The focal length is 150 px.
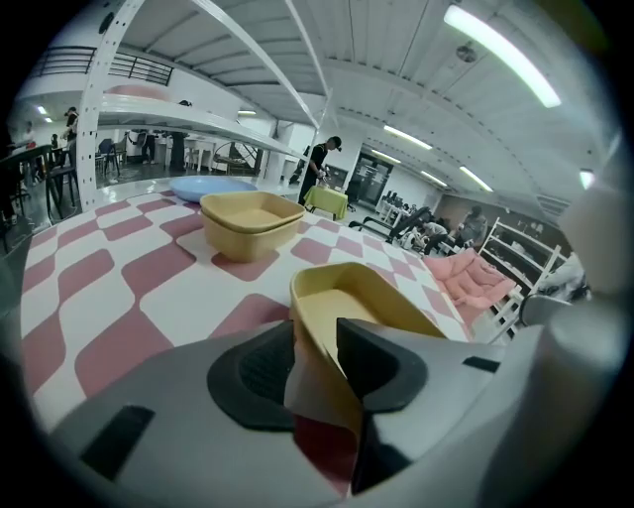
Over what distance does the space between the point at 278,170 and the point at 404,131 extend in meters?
3.739

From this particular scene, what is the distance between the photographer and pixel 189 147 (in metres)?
2.389

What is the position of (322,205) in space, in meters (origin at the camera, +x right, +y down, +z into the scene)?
(0.132, -0.735, 2.472)

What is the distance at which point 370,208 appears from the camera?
4.942 meters

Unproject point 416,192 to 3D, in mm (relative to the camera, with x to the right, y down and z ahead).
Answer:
(3618, -1997, 4524)

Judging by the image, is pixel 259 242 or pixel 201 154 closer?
pixel 259 242

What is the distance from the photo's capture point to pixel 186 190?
1.092 ft

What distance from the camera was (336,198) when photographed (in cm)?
238.3

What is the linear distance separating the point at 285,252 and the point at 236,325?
0.142m

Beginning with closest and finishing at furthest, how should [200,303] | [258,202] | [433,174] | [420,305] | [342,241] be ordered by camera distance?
[200,303] → [420,305] → [258,202] → [342,241] → [433,174]

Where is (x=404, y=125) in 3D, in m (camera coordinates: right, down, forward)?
(2.250, -3.094, 2.754)

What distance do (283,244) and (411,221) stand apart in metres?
1.095

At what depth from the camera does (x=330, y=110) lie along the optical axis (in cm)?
299.9

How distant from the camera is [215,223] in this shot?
0.164 m

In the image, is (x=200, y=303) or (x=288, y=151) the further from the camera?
(x=288, y=151)

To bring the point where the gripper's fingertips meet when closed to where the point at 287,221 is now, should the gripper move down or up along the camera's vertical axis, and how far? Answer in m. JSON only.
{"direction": "up", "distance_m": 0.093}

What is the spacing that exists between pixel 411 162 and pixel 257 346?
6097 millimetres

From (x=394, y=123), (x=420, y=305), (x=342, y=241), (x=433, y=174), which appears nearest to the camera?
(x=420, y=305)

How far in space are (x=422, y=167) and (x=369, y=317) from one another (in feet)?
20.186

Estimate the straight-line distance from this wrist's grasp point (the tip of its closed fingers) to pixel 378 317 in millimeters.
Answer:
89

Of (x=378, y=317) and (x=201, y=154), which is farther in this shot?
(x=201, y=154)

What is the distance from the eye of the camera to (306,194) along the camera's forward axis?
8.060ft

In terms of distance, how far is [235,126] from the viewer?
546 millimetres

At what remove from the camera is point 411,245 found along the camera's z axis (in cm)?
320.6

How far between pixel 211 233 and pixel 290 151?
1348mm

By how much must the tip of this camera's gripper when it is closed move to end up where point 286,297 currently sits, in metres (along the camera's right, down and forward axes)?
(-0.039, 0.001, 0.052)

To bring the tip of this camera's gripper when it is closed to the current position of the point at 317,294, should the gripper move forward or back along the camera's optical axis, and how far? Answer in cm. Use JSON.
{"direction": "forward", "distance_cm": 6.2}
